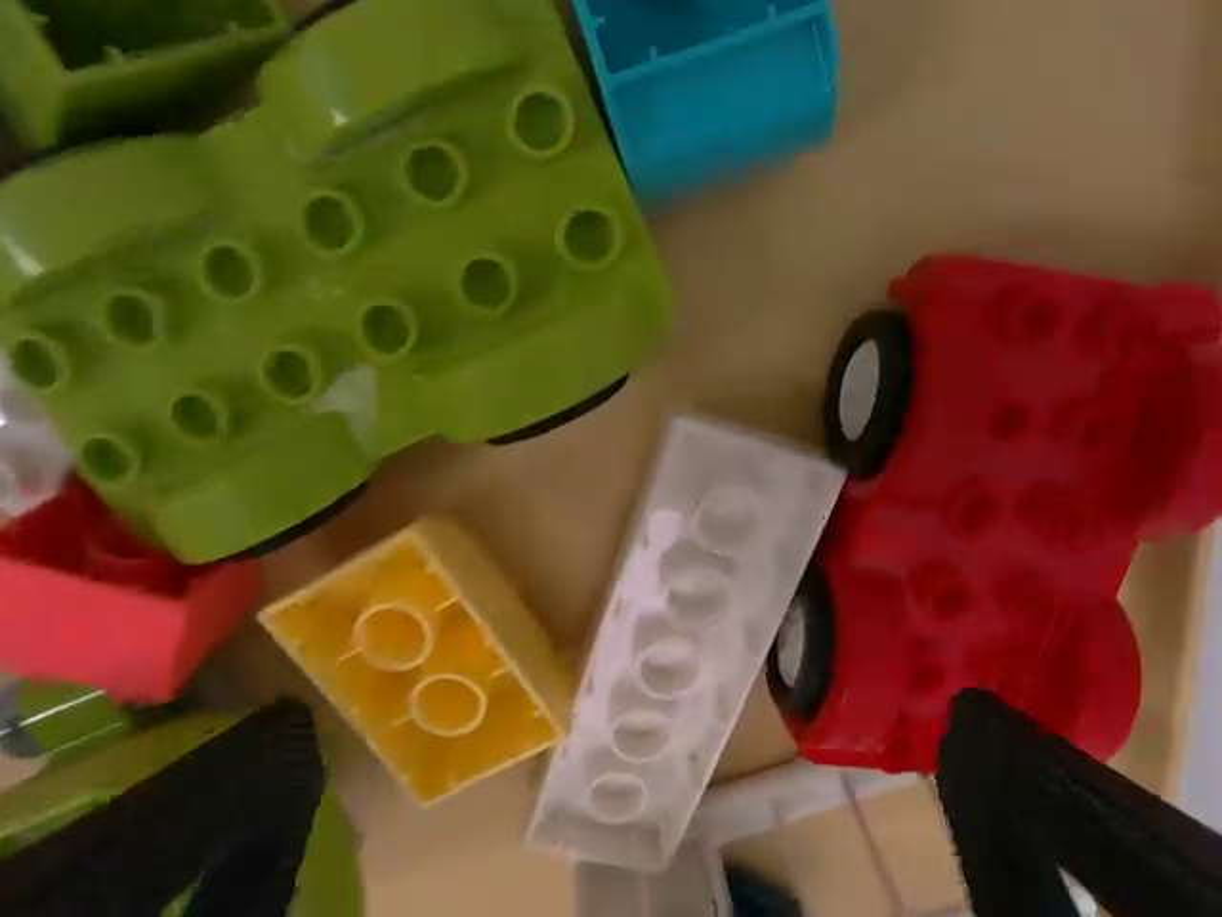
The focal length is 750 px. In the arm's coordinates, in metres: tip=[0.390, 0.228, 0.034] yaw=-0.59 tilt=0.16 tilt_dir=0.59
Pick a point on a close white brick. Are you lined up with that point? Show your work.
Close white brick: at (682, 639)
Where the gripper would land: (615, 579)
Offset right in the image ~ 0.012 m
Offset up in the image ~ -0.012 m
Image right, in the arm's axes = (cos(yaw), sin(yaw)) = (cos(-0.59), sin(-0.59)) = (0.831, -0.556)
Image up, in the arm's axes = (-sin(yaw), cos(yaw)) = (0.556, 0.831)
Move = offset right * image right + offset up * image up = 0.012 * (0.831, -0.556) + (-0.012) * (0.556, 0.831) = (0.003, -0.017) m
Goal = tip + move = (0.390, 0.228) + (0.003, -0.017) = (0.393, 0.211) m
Distance to move = sqrt(0.003**2 + (-0.017)**2) = 0.017 m
Lined up (within 0.02 m)? 0.017 < 0.02, so yes
